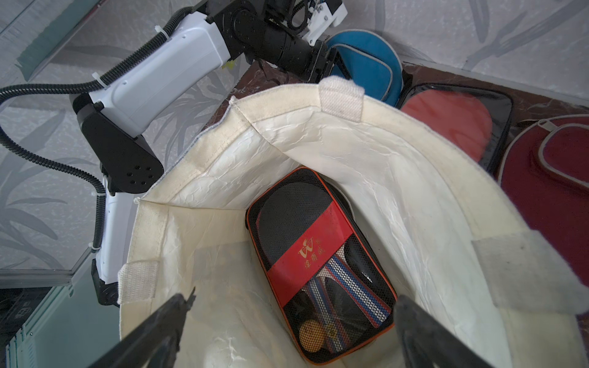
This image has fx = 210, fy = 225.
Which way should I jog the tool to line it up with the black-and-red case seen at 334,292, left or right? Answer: Right
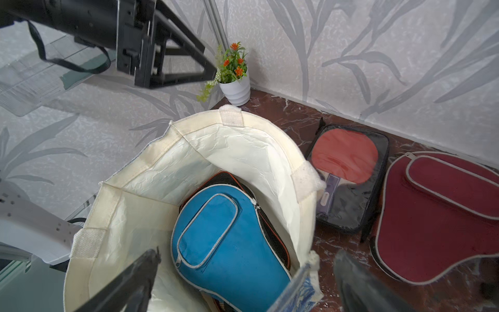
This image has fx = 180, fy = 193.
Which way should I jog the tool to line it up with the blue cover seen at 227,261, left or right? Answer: Left
